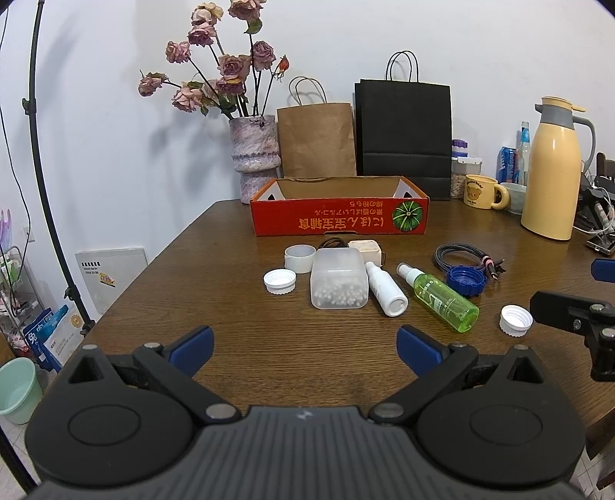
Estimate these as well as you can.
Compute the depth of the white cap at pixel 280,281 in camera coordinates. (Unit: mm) 365 millimeters.
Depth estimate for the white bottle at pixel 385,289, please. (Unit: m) 0.314 meters.
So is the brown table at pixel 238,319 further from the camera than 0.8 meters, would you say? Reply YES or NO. NO.
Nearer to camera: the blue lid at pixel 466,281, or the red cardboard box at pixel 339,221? The blue lid.
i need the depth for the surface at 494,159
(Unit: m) 0.792 meters.
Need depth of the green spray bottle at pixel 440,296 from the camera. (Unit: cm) 29.0 centimeters.
